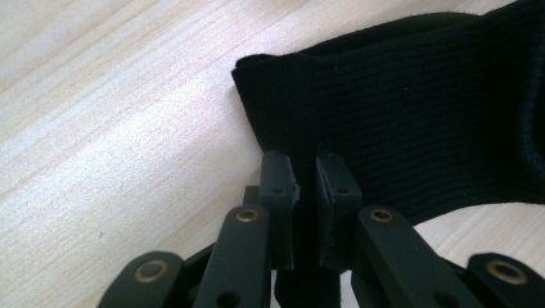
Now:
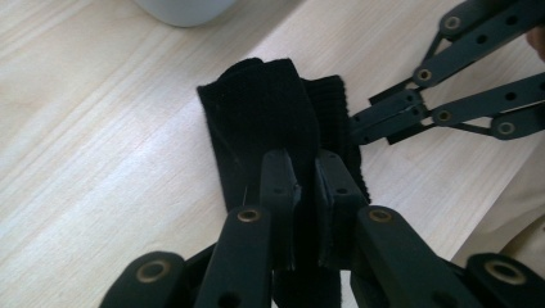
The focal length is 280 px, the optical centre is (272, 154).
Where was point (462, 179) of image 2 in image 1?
out of view
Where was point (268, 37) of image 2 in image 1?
out of view
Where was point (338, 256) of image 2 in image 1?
on the gripper
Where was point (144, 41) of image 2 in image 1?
out of view
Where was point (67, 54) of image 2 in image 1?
out of view
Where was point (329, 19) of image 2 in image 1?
out of view
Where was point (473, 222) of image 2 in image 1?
out of view
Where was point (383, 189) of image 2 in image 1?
hidden
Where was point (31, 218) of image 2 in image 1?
[73, 125]
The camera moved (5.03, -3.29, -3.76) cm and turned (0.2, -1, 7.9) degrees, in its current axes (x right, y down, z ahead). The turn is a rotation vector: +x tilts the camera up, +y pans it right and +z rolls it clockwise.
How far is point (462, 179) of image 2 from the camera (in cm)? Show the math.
Match in image 1: out of view, so can't triangulate
Depth ≈ 19.2 cm
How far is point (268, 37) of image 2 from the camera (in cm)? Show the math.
Match in image 1: out of view, so can't triangulate
Depth ≈ 16.9 cm
